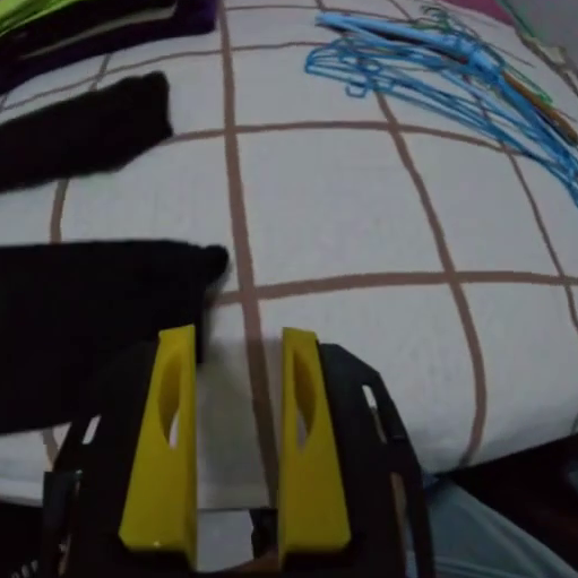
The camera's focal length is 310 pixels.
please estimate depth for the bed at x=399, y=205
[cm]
~31.9 centimeters
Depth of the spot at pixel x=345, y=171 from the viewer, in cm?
~32.9 centimeters
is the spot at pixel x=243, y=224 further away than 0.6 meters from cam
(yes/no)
no
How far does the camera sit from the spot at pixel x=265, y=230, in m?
~0.288 meters
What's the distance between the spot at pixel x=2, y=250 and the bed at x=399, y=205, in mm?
~417 millimeters
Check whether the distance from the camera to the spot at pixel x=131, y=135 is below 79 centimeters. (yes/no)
yes
